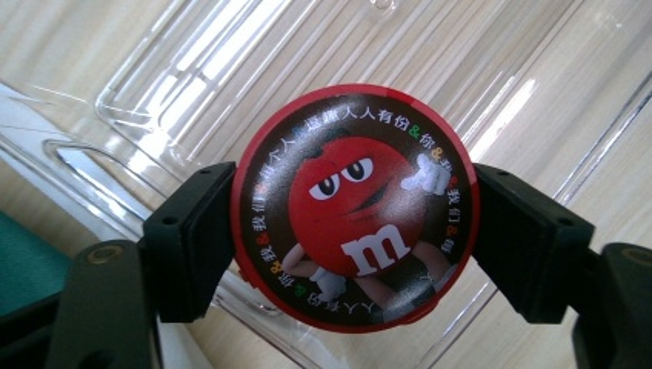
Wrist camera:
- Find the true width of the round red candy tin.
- 63 mm
